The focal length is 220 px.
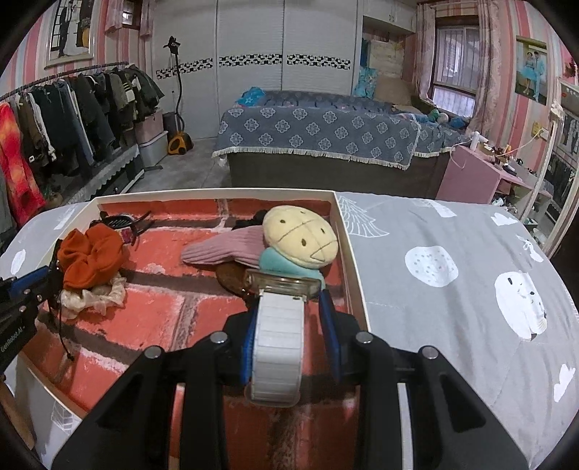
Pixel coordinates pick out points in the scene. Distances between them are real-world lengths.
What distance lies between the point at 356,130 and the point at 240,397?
1.425 m

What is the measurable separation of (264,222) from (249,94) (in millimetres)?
2615

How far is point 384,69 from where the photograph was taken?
2.469 m

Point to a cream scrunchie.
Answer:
[94, 297]

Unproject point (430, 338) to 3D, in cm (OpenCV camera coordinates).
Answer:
(10.7, 7.7, 13.2)

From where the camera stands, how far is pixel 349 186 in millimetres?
1511

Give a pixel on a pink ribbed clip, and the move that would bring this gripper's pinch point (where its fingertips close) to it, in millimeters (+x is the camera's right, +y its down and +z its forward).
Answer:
(224, 250), offset (-53, -26, 42)

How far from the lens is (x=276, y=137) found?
1.232 meters

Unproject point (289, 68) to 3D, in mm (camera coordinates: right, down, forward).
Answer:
(-9, -2347, 2460)

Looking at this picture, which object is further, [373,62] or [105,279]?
[373,62]

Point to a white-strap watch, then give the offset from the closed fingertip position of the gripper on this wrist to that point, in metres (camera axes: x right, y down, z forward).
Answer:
(279, 347), offset (-0.005, 0.007, -0.050)

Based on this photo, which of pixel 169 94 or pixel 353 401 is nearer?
pixel 353 401

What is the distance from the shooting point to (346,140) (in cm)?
127.1

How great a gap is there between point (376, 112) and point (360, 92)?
60.8 centimetres

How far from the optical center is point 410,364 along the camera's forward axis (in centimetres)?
6.2

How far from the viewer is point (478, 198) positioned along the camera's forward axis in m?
1.122

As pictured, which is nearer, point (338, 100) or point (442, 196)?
point (442, 196)

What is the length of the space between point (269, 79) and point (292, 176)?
2.155 metres

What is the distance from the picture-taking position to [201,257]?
17.8 cm

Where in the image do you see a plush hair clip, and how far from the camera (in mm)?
(300, 235), 155 mm

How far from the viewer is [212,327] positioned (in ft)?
0.475
